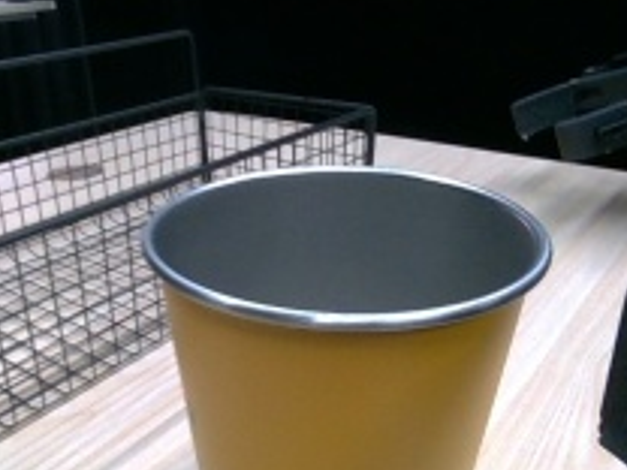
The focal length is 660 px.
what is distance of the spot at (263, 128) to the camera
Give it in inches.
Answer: 27.2 inches.
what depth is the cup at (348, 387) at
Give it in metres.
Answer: 0.113 metres.
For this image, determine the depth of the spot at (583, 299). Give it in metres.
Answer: 0.353 metres.
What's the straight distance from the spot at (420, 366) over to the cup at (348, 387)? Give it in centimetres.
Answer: 1.3 centimetres.
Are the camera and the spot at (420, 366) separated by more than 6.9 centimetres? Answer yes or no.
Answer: Yes.
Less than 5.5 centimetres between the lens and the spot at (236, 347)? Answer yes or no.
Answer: No.
